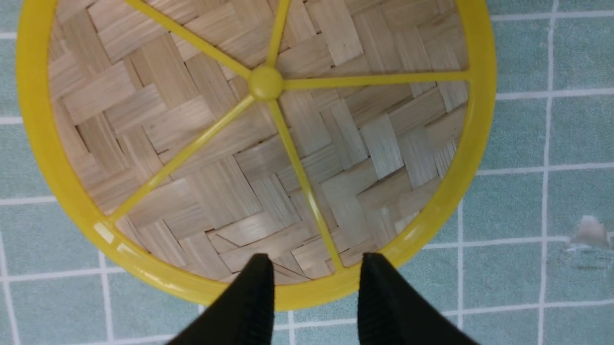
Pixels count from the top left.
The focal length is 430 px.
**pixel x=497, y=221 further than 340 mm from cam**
no

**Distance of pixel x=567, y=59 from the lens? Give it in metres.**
The depth is 0.216 m.

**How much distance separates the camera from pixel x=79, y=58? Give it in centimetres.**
18.2 cm or so.

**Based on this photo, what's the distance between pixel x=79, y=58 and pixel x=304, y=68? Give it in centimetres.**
Straight line: 9.4 cm.

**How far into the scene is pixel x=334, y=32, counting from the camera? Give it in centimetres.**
Around 17.6 cm.

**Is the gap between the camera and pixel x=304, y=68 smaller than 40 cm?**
yes

